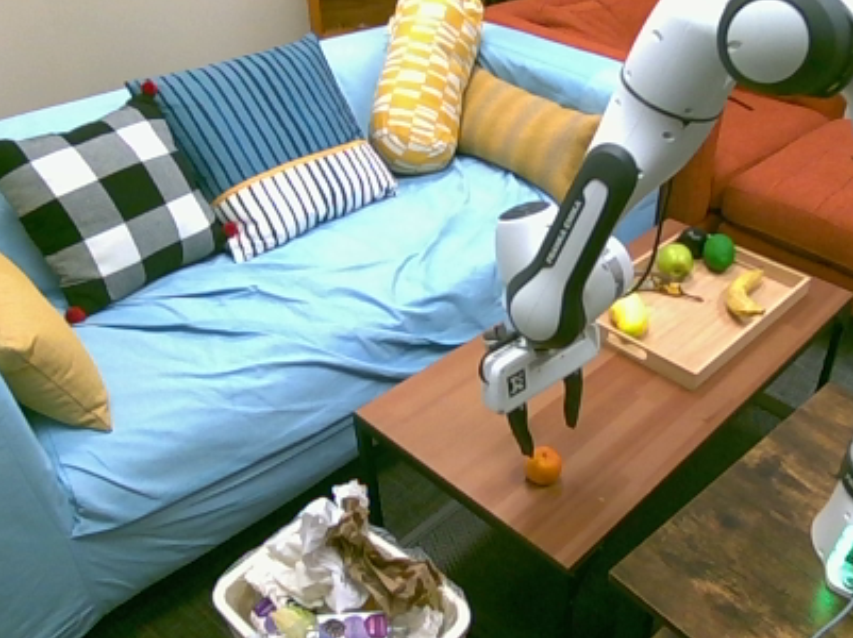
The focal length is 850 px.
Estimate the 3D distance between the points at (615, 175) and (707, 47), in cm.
14.8
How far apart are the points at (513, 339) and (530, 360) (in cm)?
4.0
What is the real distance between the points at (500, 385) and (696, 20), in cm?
50.5
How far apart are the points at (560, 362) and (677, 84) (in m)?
0.451
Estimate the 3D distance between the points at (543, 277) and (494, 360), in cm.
18.8
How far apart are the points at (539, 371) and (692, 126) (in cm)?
41.1
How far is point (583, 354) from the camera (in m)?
1.179
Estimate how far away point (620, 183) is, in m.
0.853
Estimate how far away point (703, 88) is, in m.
0.816
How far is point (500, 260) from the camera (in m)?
1.058
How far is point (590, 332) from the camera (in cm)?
117.6
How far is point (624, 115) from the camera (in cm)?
85.6
